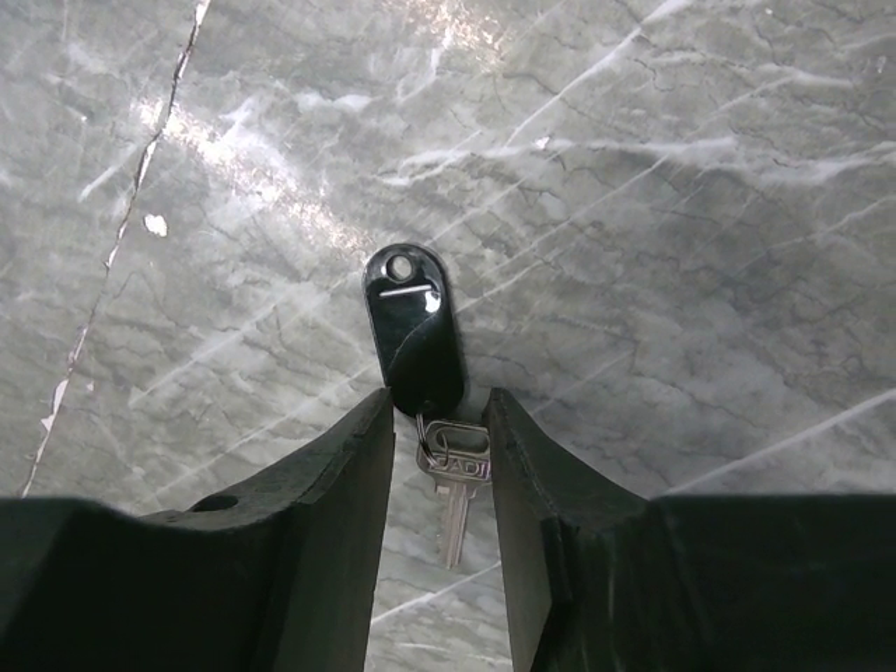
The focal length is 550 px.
Question: How far should you strafe to line up with the key at (455, 461)?
Answer: 0.5 centimetres to the right

